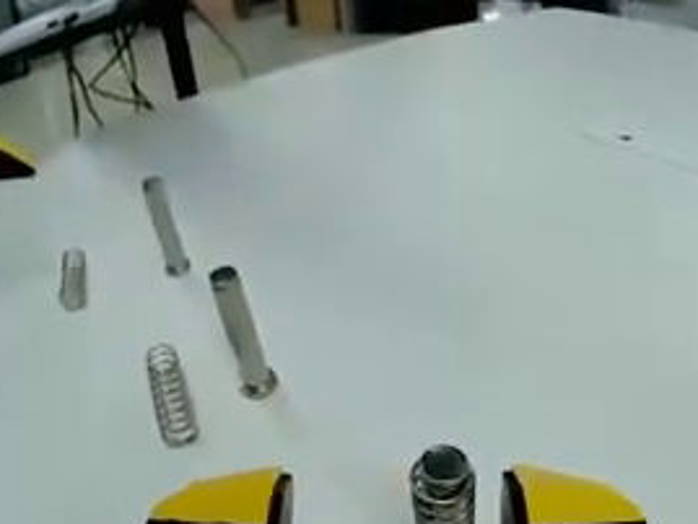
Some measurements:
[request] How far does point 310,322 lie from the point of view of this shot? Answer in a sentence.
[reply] Along the camera's viewing axis, point 310,322 is 26.5 centimetres out.
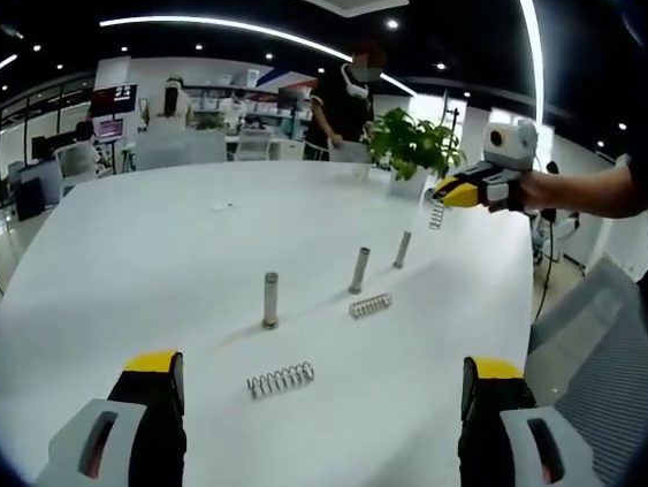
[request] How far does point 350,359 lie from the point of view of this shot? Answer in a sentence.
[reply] Along the camera's viewing axis, point 350,359 is 19.8 centimetres out.
